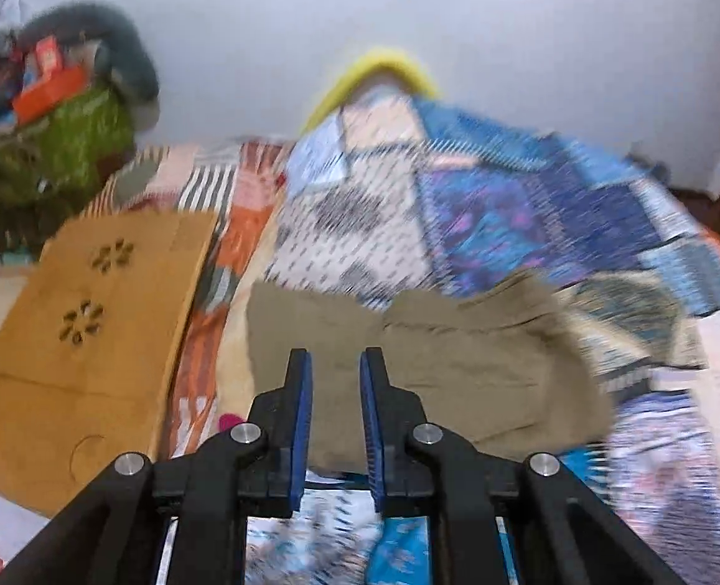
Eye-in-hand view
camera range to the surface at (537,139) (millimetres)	639
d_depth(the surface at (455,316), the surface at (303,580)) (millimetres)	136
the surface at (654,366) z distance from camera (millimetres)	292
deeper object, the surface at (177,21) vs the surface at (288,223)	surface at (177,21)
